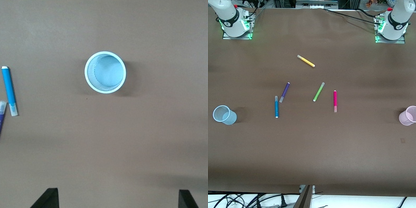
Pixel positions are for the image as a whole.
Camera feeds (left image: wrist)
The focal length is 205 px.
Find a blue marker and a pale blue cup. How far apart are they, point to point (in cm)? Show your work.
Blue marker: at (9, 90), depth ≈ 53.9 cm
Pale blue cup: at (105, 72), depth ≈ 53.3 cm
Offset across the image ≈ 26.0 cm
Depth offset = 53.9 − 53.3 = 0.6 cm
Straight-line distance = √(offset across the image² + depth offset²) = √(26.0² + 0.6²) = 26.0 cm
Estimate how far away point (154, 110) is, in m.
0.564
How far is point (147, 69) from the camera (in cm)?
53.5
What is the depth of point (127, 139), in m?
0.585
